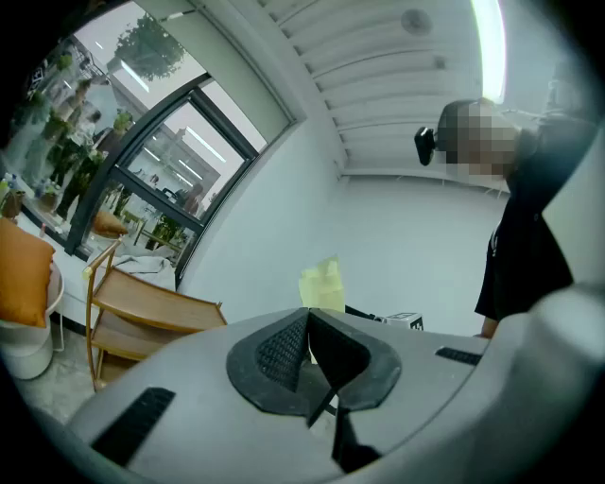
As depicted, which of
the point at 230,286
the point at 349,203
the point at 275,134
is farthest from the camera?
the point at 349,203

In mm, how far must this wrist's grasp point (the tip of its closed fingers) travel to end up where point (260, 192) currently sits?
1144

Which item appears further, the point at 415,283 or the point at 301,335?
the point at 415,283

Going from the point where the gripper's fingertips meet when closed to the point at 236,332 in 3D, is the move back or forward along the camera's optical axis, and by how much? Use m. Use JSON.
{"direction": "back", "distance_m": 0.044}

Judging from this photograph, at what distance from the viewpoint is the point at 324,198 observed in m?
1.842

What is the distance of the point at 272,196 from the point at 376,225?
114.4 cm

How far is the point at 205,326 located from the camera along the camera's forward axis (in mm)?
543

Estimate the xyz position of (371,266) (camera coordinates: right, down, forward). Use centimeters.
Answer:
(66.1, 26.1, 132.8)

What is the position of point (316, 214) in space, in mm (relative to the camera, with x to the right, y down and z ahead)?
(137, -323, 1758)

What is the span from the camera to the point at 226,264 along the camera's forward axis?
98.4 centimetres

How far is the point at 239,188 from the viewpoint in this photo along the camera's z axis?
1.086 metres

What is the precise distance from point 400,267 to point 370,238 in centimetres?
43.7

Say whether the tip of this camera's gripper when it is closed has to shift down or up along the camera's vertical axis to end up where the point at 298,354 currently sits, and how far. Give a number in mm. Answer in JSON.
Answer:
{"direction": "down", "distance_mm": 31}

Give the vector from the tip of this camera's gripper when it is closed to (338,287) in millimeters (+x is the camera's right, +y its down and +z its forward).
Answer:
(41, 17, 91)

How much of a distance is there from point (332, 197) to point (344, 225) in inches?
21.14

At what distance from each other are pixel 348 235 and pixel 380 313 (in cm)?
87.3

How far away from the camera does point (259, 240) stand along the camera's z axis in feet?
3.886

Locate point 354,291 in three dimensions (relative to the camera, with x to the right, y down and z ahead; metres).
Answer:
(0.472, 0.502, 1.298)

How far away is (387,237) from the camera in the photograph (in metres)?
1.378

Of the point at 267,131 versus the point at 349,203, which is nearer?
the point at 267,131

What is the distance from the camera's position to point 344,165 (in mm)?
1939

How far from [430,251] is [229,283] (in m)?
1.818

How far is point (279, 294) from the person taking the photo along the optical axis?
1.484 m

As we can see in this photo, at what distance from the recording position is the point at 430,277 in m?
1.021

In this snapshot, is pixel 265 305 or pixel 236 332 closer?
pixel 236 332

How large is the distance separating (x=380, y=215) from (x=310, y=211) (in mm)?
820

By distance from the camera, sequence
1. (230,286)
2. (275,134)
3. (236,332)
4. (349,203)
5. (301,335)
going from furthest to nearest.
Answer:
(349,203)
(275,134)
(230,286)
(301,335)
(236,332)
